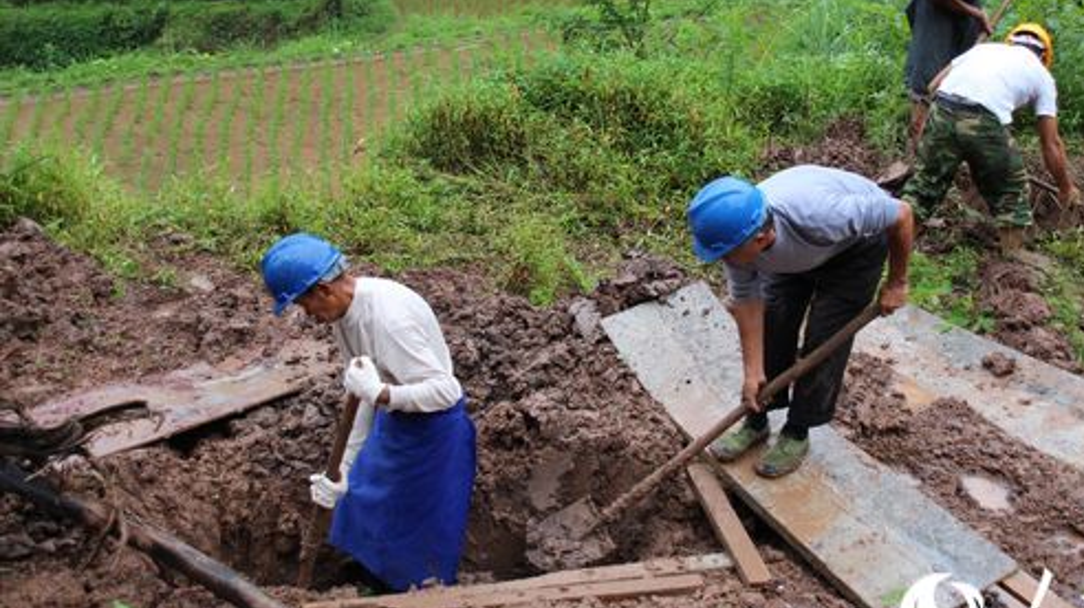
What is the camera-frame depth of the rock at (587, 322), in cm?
516.0
